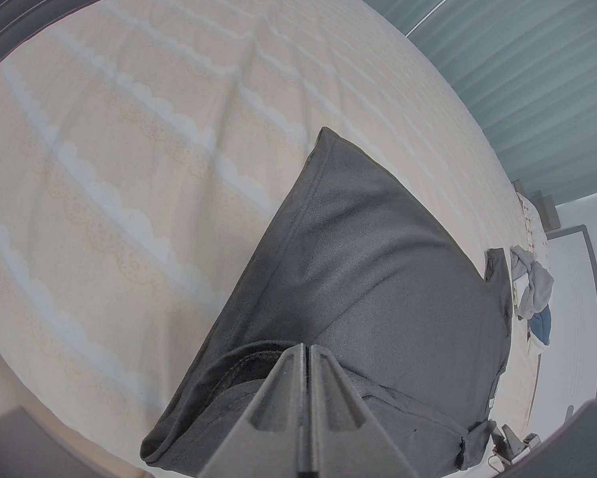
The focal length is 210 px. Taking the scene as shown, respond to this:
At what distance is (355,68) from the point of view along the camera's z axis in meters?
0.285

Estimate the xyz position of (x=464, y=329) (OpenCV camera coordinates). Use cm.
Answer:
(24.4, 13.2, 23.4)

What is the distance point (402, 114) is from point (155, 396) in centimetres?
46.9

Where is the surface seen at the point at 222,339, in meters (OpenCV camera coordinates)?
(-0.046, 0.060, 0.113)

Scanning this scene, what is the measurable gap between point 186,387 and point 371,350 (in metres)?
0.141

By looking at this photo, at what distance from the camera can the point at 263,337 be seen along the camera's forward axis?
12.0 cm

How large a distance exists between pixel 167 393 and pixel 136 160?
15.3 centimetres

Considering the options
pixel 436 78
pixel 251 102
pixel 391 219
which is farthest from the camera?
pixel 436 78

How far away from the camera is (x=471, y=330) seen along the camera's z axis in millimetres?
245

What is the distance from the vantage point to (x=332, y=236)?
16.3 centimetres

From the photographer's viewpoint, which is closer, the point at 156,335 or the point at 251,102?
the point at 156,335

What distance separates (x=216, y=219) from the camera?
13.6 cm

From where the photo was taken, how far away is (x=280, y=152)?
0.173 meters

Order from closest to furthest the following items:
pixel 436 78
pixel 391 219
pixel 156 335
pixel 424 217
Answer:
pixel 156 335
pixel 391 219
pixel 424 217
pixel 436 78

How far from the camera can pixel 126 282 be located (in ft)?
0.330

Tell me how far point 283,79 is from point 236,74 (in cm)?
5.6

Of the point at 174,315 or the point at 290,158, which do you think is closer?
the point at 174,315

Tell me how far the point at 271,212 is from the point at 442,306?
23.1cm

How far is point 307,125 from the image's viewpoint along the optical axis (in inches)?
7.67

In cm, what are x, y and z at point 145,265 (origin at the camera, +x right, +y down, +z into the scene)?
(-9.3, 1.6, 10.8)

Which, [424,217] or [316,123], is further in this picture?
[424,217]

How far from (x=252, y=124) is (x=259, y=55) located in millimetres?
120

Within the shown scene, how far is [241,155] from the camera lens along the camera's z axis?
0.511 ft
